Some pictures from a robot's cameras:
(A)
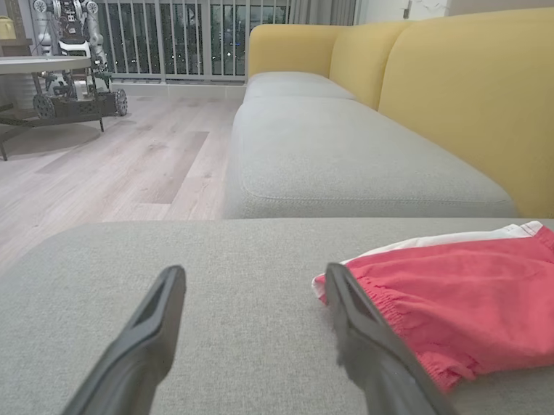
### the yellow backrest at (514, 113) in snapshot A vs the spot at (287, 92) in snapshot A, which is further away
The spot at (287, 92) in snapshot A

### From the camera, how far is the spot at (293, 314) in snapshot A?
0.296 m

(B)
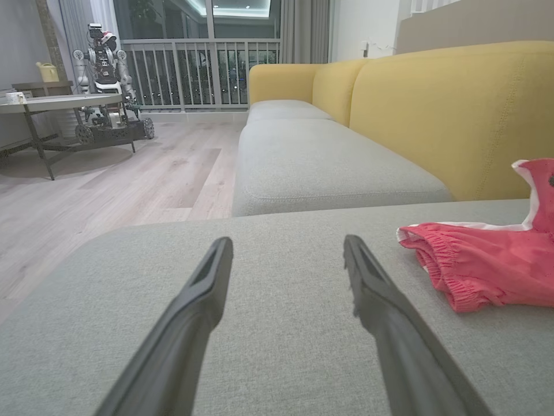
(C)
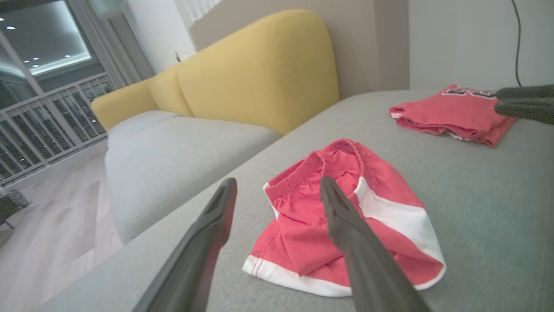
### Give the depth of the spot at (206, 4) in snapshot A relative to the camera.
3.700 m

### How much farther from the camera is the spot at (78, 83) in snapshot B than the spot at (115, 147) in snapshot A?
0.443 m

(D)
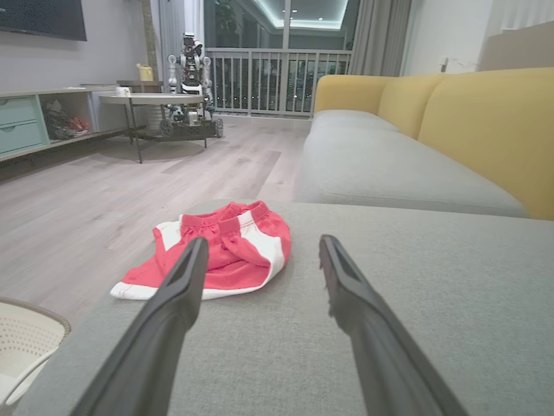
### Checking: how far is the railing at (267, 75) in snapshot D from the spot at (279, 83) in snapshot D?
0.205 m

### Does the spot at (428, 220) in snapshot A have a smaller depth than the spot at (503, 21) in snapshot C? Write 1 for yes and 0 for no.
1

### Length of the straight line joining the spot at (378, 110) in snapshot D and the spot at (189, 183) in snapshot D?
2.039 m

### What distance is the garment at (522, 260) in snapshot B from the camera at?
0.271 m

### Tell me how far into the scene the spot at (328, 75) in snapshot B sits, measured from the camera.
2.214 m

